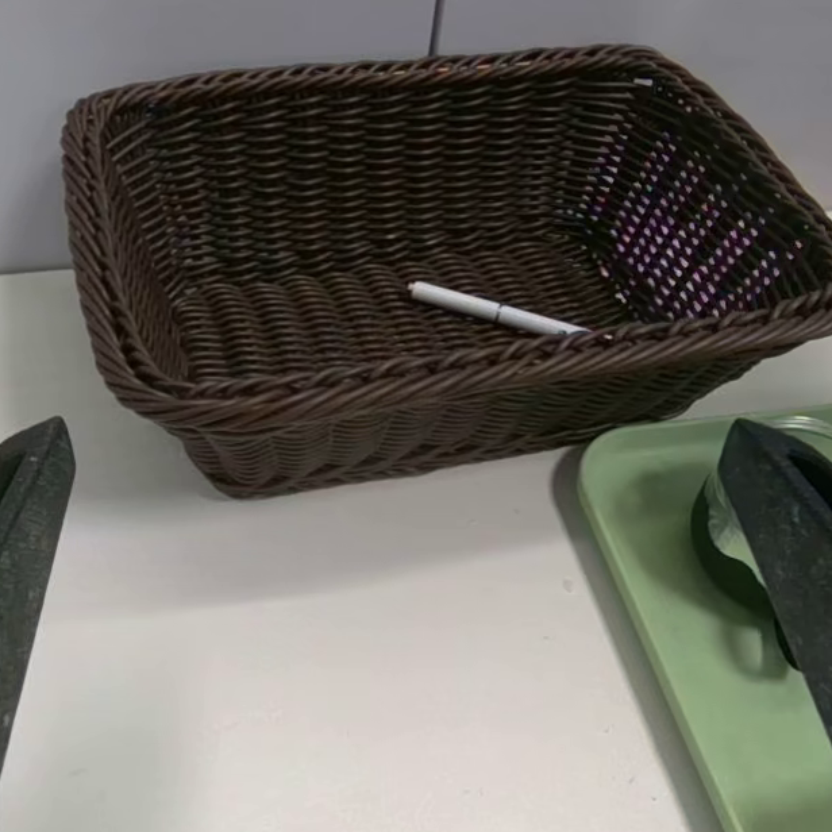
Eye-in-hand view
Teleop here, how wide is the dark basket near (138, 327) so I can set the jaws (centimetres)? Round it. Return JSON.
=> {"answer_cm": 19}
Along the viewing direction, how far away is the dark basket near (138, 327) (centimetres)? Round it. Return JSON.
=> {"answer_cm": 32}
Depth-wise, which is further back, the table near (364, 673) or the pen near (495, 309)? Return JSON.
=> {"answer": "pen"}
